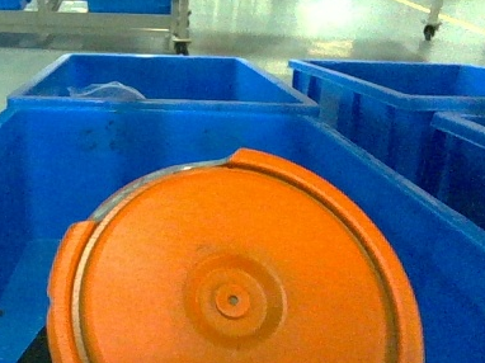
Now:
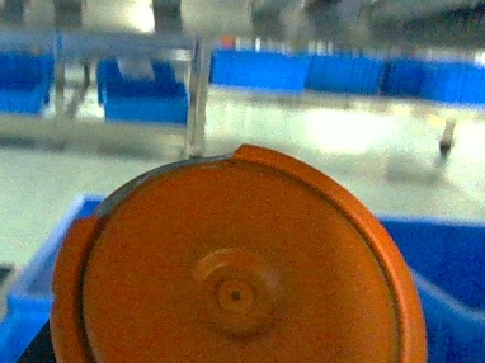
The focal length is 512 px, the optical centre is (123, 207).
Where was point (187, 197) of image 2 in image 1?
moved
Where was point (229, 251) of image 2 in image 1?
moved
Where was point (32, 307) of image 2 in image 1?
[29, 102]
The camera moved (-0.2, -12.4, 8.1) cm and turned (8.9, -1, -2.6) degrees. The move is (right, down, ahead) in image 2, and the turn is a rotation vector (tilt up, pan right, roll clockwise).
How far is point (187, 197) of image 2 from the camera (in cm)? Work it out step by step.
In image 1: it moved, so can't triangulate
Depth by eye ≈ 6.7 cm
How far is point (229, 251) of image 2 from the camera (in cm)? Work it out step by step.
In image 1: it moved, so can't triangulate
Depth by eye ≈ 6.6 cm
